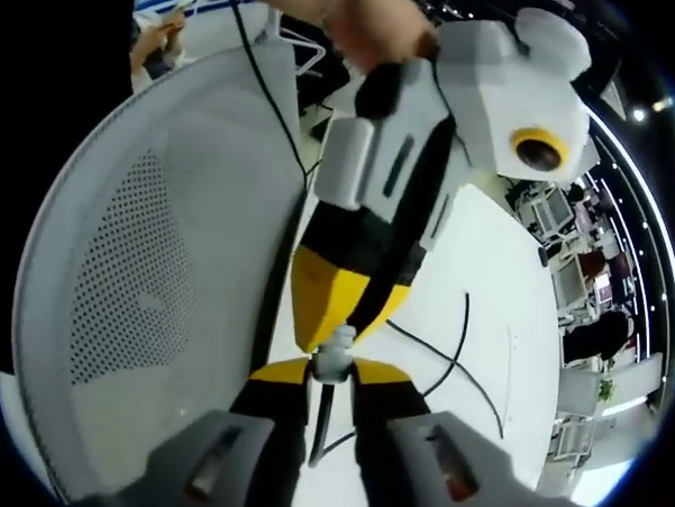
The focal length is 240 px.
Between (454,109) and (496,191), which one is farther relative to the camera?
(496,191)

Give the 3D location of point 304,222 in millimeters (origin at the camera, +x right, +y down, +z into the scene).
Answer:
(-48, -47, 345)

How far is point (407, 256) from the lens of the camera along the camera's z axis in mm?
109

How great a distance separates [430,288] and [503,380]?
33.0cm

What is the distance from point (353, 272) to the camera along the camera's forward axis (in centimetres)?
8.2

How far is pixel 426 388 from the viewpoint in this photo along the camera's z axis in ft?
1.028

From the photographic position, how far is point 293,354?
263 mm

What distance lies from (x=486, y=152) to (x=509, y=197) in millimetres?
3936

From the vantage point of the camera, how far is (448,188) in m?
0.113

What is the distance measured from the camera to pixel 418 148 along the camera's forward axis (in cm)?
8.1

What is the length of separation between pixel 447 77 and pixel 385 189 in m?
0.052

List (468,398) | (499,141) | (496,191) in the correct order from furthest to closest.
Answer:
(496,191)
(468,398)
(499,141)

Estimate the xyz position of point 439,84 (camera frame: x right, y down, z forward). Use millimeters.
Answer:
(41, -67, 69)

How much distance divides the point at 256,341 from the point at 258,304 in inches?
1.87

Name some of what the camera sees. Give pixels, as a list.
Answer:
- mesh chair [122, 265]

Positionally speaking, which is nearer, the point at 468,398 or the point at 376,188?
the point at 376,188

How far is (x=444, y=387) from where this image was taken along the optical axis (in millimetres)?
327

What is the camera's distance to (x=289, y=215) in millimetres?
341
